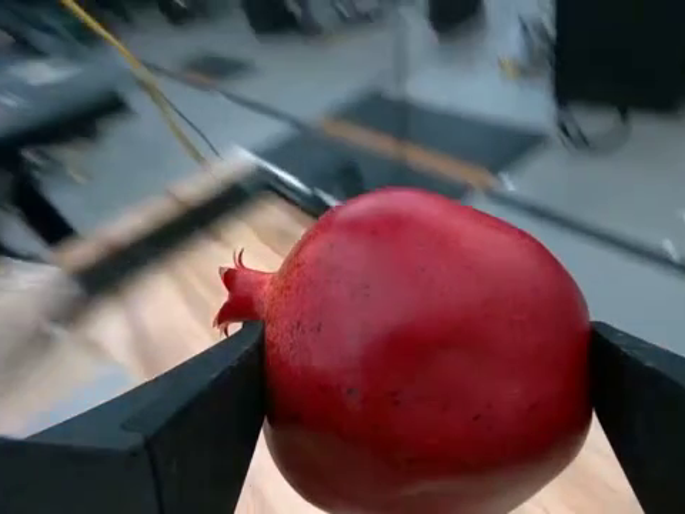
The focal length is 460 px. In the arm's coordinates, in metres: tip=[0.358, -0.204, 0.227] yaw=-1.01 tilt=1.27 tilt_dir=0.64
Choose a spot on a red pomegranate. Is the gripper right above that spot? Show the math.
Red pomegranate: pixel (421, 350)
Going straight down, the gripper lands at: (435, 339)
Offset right in the picture ≈ -0.001 m
Offset up in the picture ≈ -0.020 m
Picture right, in the arm's axes = (cos(yaw), sin(yaw)) = (cos(-1.01), sin(-1.01)) = (0.532, -0.847)
Picture up, in the arm's axes = (-sin(yaw), cos(yaw)) = (0.847, 0.532)
Move = offset right × picture right + offset up × picture up = -0.001 × (0.532, -0.847) + (-0.020) × (0.847, 0.532) = (-0.017, -0.010) m
Goal = tip + move = (0.358, -0.204) + (-0.017, -0.010) = (0.341, -0.214) m
Length of the move = √((-0.017)² + (-0.010)²) = 0.01972 m
Lined up (within 0.02 m)? 0.01972 < 0.02, so yes
